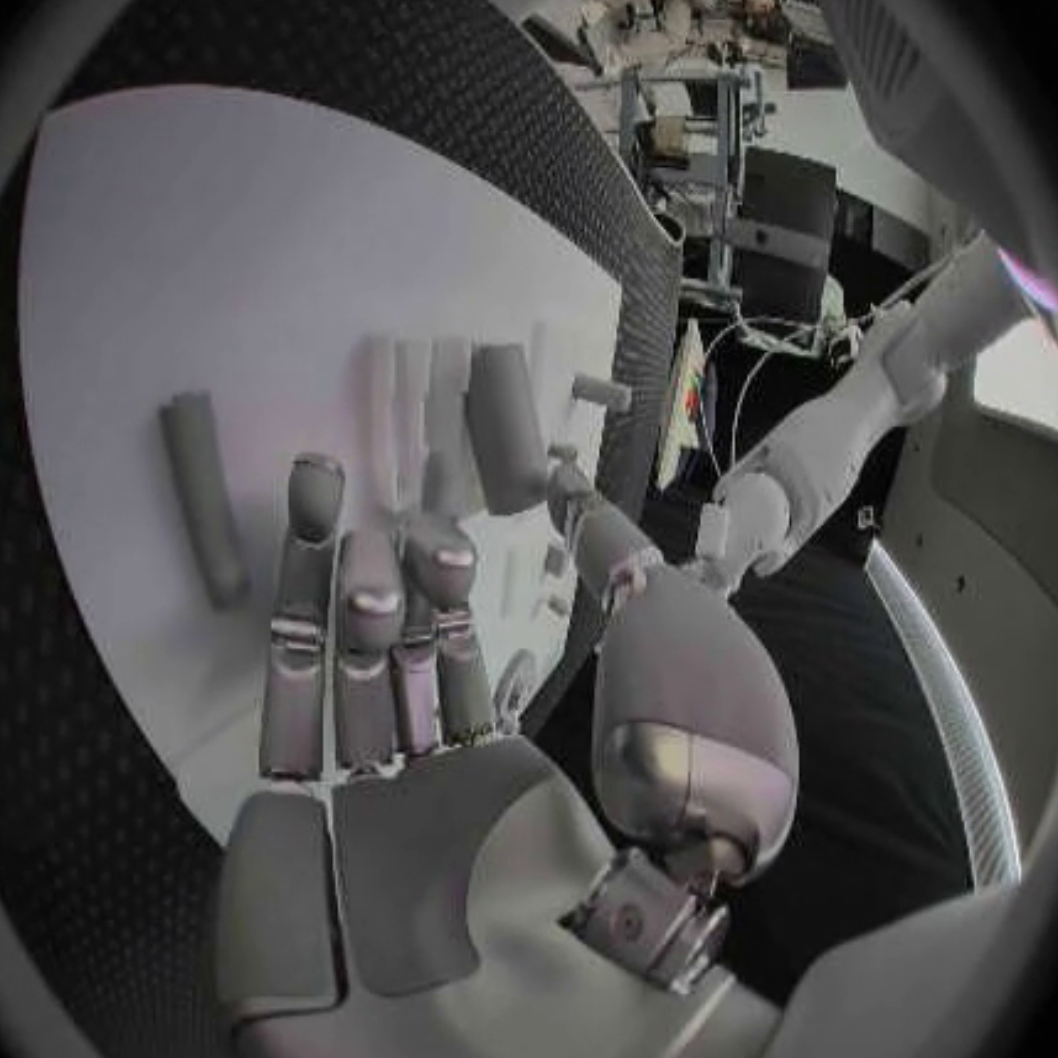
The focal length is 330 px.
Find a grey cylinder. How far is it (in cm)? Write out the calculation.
Pixel: (501, 413)
Edge pixels: (469, 435), (539, 421)
Size in the image = sqrt((539 - 469)^2 + (435 - 421)^2) = 71 px
True size: about 3.2 cm
Depth = focal length * true size / size in the image = 330 * 3.2 / 71 = 14.9 cm
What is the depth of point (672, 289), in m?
0.439
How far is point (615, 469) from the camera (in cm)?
40.7
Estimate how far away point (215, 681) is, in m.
0.090
